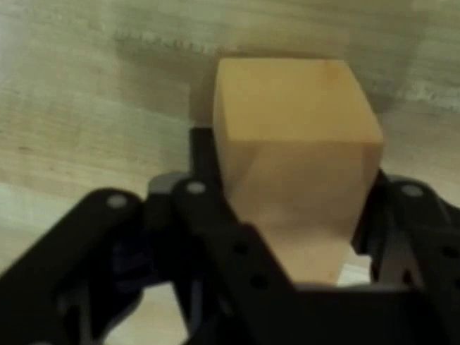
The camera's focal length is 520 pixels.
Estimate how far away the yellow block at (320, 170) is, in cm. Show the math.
Real span ~ 3.8 cm
Edge pixels: (221, 169), (376, 172)
Span in the image = sqrt((376 - 221)**2 + (172 - 169)**2) = 155 px
Depth = focal length * real span / span in the image = 520 * 3.8 / 155 = 12.7 cm
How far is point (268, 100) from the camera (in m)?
0.134
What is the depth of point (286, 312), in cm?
7.8
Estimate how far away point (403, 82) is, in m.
0.153
